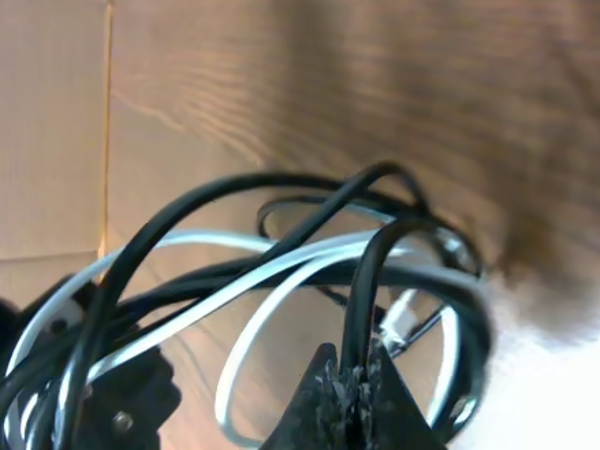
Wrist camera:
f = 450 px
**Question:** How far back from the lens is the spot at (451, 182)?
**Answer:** 21.3 centimetres

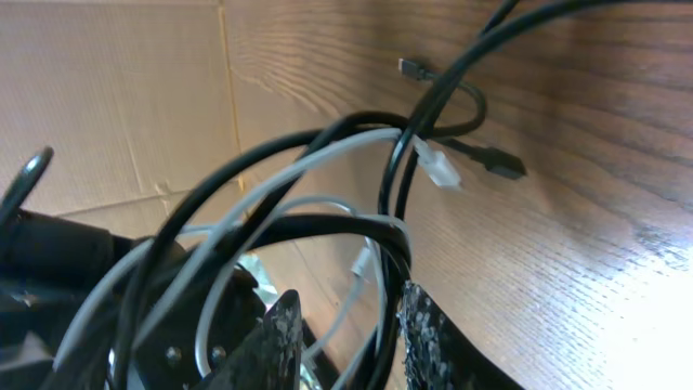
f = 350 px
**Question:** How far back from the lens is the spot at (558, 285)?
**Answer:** 17.3 centimetres

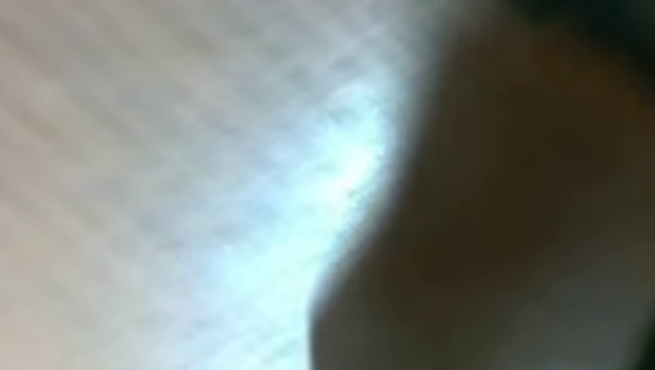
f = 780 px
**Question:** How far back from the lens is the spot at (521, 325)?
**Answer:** 10.0 centimetres

